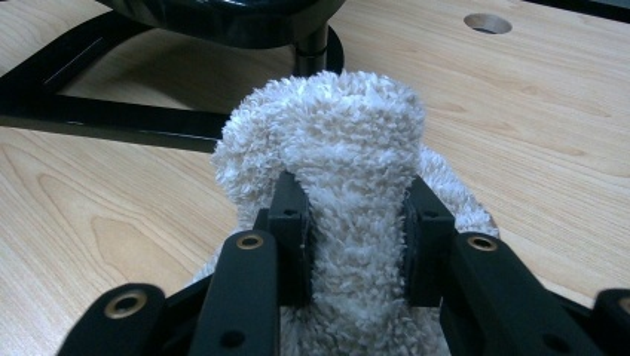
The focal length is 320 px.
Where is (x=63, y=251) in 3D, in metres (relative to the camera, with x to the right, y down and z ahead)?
(-0.138, 0.041, 0.176)

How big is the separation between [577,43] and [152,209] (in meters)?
0.418

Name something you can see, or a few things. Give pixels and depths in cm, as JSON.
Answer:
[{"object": "worktop", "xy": [112, 206], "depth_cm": 19.4}, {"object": "fluffy cream-white towelling cloth", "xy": [348, 149], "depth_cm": 9.3}]

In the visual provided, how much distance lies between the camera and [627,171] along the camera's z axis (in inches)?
8.51

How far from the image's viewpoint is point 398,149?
9.5 centimetres

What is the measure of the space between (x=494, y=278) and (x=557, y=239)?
164 mm

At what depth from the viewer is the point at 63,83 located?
267mm

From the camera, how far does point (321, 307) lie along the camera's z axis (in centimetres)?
8.4

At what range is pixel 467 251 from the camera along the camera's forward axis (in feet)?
0.221

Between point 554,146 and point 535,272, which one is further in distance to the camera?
point 554,146

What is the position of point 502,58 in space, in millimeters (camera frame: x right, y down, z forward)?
(180, -114, 306)

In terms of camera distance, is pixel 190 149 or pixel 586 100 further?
pixel 586 100

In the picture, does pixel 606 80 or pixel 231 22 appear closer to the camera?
pixel 231 22

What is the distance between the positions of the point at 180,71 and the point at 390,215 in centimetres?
26.3

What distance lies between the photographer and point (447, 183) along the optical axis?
128 mm

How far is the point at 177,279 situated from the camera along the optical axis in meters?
0.167

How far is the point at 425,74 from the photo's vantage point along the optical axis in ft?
0.941

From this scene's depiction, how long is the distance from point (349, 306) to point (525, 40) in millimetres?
366
